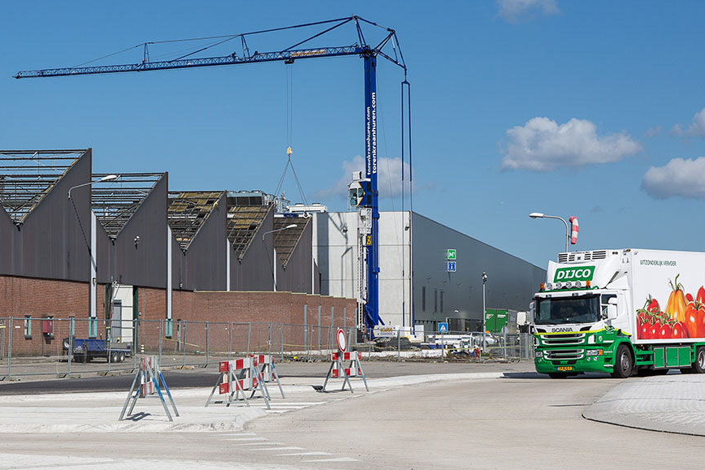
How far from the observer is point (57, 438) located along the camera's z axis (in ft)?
53.7

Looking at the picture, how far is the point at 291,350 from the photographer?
65.3 metres

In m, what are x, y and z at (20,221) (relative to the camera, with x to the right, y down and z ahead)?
(-17.01, -0.71, 52.19)

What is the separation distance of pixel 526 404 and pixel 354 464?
11.1 meters

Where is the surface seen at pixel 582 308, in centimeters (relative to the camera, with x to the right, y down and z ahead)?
(729, 234, 3233)

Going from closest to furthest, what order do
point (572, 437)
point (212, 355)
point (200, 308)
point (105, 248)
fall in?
point (572, 437)
point (212, 355)
point (105, 248)
point (200, 308)

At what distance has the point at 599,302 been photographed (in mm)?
31919

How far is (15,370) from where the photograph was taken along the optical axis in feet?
118

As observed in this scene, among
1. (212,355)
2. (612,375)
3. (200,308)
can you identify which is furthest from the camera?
(200,308)

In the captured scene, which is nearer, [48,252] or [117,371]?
[117,371]

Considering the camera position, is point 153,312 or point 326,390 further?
point 153,312

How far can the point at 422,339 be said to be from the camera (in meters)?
79.2

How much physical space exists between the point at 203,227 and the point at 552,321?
43497 mm

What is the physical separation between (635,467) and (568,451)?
5.97 ft

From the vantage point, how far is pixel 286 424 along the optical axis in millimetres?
18792

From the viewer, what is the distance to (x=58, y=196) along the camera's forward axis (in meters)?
55.7

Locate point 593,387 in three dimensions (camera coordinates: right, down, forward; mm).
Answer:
(6844, 4339, 29028)

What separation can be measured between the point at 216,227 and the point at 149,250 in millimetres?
10149

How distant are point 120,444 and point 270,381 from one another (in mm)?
14568

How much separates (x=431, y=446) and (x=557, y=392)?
42.6 feet

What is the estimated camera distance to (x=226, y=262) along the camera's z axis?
76.5 metres

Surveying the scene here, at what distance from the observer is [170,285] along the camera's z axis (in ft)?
224
